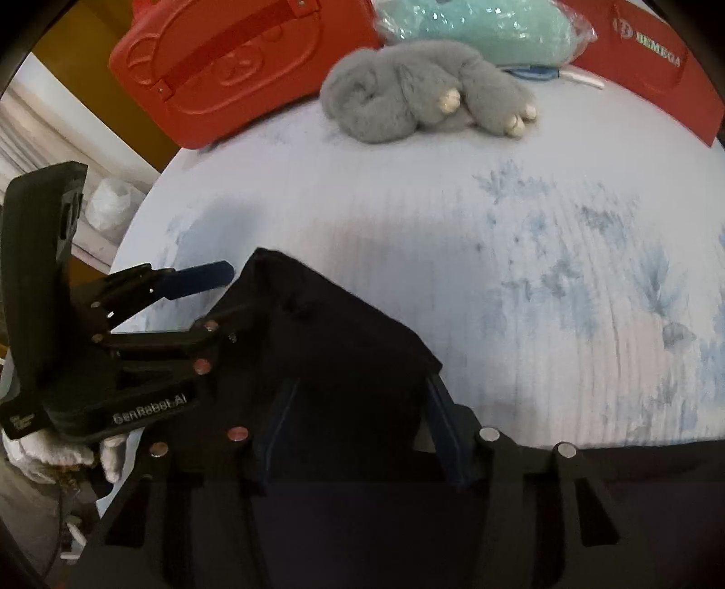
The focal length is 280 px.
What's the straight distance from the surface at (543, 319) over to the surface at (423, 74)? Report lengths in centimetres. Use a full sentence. Measured in 3D, the distance from the surface at (543, 319) to the surface at (423, 74) is 16.7 cm.
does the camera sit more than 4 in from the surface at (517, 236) yes
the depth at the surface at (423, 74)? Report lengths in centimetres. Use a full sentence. The estimated depth of the surface at (423, 74) from the camera is 13.3 cm.
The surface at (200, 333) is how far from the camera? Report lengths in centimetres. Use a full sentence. The estimated depth of the surface at (200, 333) from the camera is 11.0 cm.
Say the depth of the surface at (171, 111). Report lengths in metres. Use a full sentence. Along the camera's viewing axis, the surface at (171, 111) is 0.209 m out.
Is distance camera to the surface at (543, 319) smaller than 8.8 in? yes
